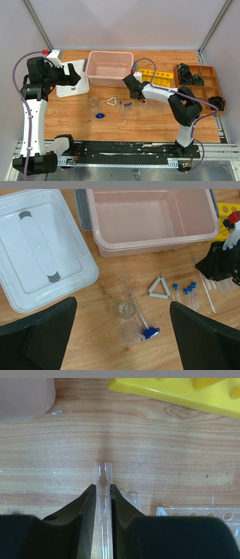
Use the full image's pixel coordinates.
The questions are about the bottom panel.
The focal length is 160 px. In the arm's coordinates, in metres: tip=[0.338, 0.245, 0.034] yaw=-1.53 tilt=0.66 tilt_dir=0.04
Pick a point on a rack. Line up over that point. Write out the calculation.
Rack: at (237, 520)
Spot straight below the gripper: (103, 484)
Error right in the image: about 0.146 m
Error up in the image: about -0.043 m
Image right, in the arm's axes = (cos(yaw), sin(yaw)) = (cos(-1.53), sin(-1.53)) = (0.041, -0.999)
Image up, in the arm's axes = (-sin(yaw), cos(yaw)) = (0.999, 0.041)
Move = error right * image right + error up * image up = 0.146 * (0.041, -0.999) + (-0.043) * (0.999, 0.041) = (-0.037, -0.148) m
New position = tip + move = (0.338, 0.245) + (-0.037, -0.148) = (0.301, 0.097) m
Distance to move = sqrt((-0.037)^2 + (-0.148)^2) = 0.153 m
Already lined up (within 0.02 m)? 0.153 >= 0.02, so no
